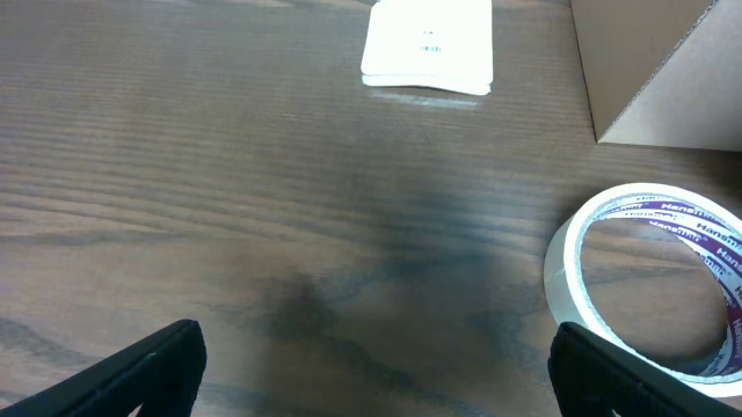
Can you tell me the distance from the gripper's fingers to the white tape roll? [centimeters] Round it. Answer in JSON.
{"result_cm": 16}
